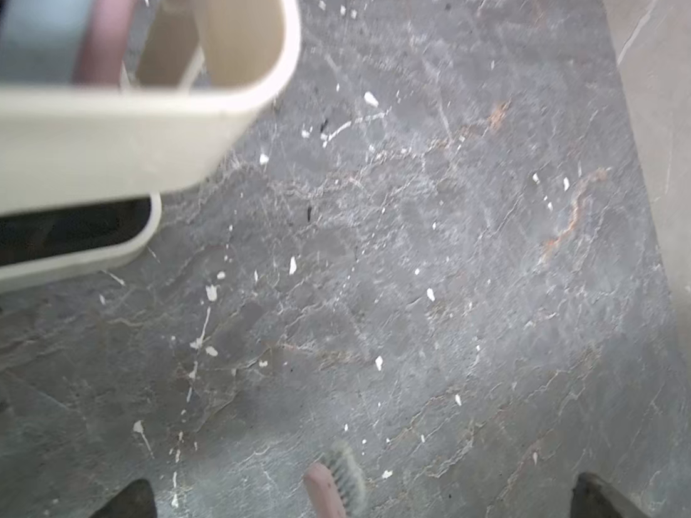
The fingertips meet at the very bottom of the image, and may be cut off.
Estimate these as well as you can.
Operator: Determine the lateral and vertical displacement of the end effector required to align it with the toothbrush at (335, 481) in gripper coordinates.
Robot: 1.3 centimeters to the left, then 7.0 centimeters down.
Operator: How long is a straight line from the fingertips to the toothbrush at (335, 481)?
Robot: 9.4 centimeters.
